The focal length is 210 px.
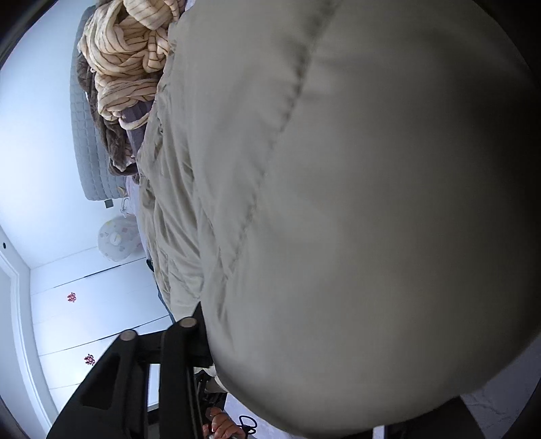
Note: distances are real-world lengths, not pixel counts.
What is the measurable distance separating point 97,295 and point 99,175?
4.005 feet

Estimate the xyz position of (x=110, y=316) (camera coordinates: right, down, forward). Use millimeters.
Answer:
(-1504, 830, 1484)

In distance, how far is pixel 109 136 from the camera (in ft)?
1.141

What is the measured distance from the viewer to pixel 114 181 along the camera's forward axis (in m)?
1.314

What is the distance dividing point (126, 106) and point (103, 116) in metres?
0.058

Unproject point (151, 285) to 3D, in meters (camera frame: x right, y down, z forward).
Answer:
(-1.180, 0.561, 1.889)

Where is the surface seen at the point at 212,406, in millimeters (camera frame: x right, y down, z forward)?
(-109, 366, 309)

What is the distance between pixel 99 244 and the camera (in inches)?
63.88

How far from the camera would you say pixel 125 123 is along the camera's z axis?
1.081 feet

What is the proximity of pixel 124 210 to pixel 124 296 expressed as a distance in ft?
2.986

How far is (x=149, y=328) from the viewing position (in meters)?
1.589

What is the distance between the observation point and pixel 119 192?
141.8 centimetres

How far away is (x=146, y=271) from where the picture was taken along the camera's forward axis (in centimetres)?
196.5

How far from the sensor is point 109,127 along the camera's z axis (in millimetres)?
332

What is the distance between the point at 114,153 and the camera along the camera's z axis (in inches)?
14.66
